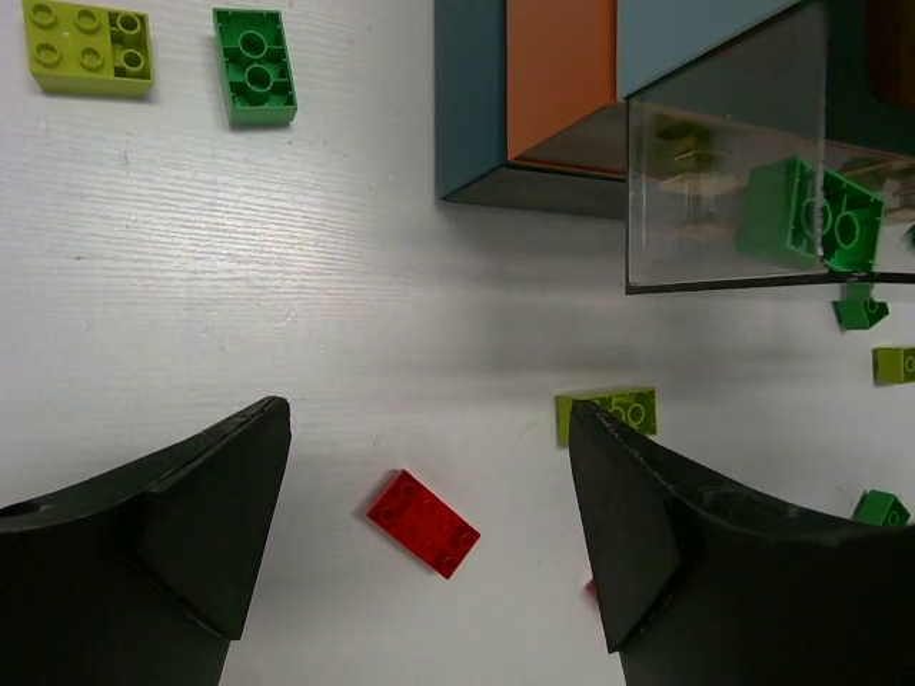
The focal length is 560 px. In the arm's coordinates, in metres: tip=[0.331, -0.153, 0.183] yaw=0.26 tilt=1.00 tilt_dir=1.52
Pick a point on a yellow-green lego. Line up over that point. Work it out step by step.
Yellow-green lego: pixel (87, 50)
Spot straight below the gripper: (304, 392)
Offset right in the picture ~ -0.102 m
Offset up in the picture ~ 0.150 m
Picture right, in the arm's axes = (cos(yaw), sin(yaw)) = (cos(0.26), sin(0.26)) = (0.966, 0.257)
Picture up, in the arm's axes = (-sin(yaw), cos(yaw)) = (-0.257, 0.966)
Move = offset right * picture right + offset up * picture up = -0.102 * (0.966, 0.257) + 0.150 * (-0.257, 0.966) = (-0.137, 0.119) m
Target = tip + move = (0.331, -0.153) + (-0.137, 0.119) = (0.194, -0.034) m
Length of the move = sqrt((-0.137)**2 + 0.119**2) = 0.181 m
Already lined up (within 0.02 m)? 0.181 >= 0.02, so no
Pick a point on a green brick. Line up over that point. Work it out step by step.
Green brick: pixel (259, 89)
Spot straight below the gripper: (304, 392)
Offset right in the picture ~ -0.030 m
Offset up in the picture ~ 0.147 m
Picture right, in the arm's axes = (cos(yaw), sin(yaw)) = (cos(0.26), sin(0.26)) = (0.966, 0.257)
Picture up, in the arm's axes = (-sin(yaw), cos(yaw)) = (-0.257, 0.966)
Move = offset right * picture right + offset up * picture up = -0.030 * (0.966, 0.257) + 0.147 * (-0.257, 0.966) = (-0.067, 0.134) m
Target = tip + move = (0.331, -0.153) + (-0.067, 0.134) = (0.264, -0.019) m
Length of the move = sqrt((-0.067)**2 + 0.134**2) = 0.150 m
Already lined up (within 0.02 m)? 0.150 >= 0.02, so no
